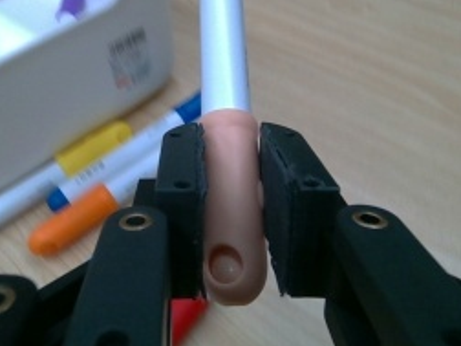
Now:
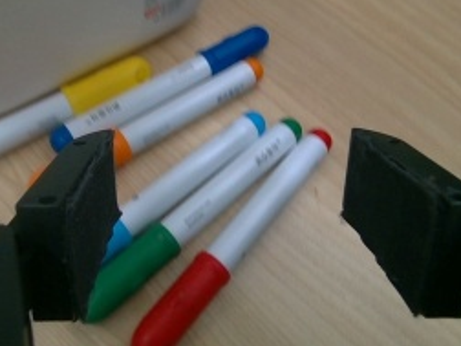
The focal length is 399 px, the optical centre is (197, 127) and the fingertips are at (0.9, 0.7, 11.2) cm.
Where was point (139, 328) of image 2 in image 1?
out of view
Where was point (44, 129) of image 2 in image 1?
[43, 193]
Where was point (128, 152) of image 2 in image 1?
[113, 203]
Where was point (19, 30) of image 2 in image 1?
[5, 111]
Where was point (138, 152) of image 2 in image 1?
[121, 202]
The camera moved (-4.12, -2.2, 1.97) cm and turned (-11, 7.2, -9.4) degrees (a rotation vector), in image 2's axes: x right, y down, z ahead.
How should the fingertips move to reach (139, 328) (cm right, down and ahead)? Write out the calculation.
Same point in image 1: out of view, so can't triangulate
Estimated depth ≈ 15.2 cm
Right of the camera = (x - centre x) × depth / focal length = (139 - 197) × 15.2 / 399 = -2.2 cm
Down from the camera = (y - centre y) × depth / focal length = (328 - 127) × 15.2 / 399 = 7.7 cm
Offset = (right, down, depth) - fingertips = (-2.2, 7.7, 15.2) - (0.9, 0.7, 11.2) = (-3.1, 7.0, 4.0) cm
Between the fingers? no
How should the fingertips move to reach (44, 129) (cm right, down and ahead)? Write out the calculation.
Same point in image 1: (43, 193)
Lens distortion: small
Without the rotation = (43, 193) rotated by (11, -7.2, 9.4) degrees = (-19, 86)
Shift in x = -19 - 44 = -63 px
Pixels from centre = -19 - 197 = -216 px
Depth = (focal length × move right - pixels from centre × move ahead) / shift = (399 × (-4.12) - (-216) × 1.97) / (-63) = (-1643.88 - (-425.52)) / (-63) = -1218.36 / (-63) = 19.3 cm
Right of the camera = (x - centre x) × depth / focal length = (44 - 197) × 19.3 / 399 = -7.4 cm
Down from the camera = (y - centre y) × depth / focal length = (129 - 127) × 19.3 / 399 = 0.1 cm
Offset = (right, down, depth) - fingertips = (-7.4, 0.1, 19.3) - (0.9, 0.7, 11.2) = (-8.3, -0.6, 8.1) cm
Between the fingers? no
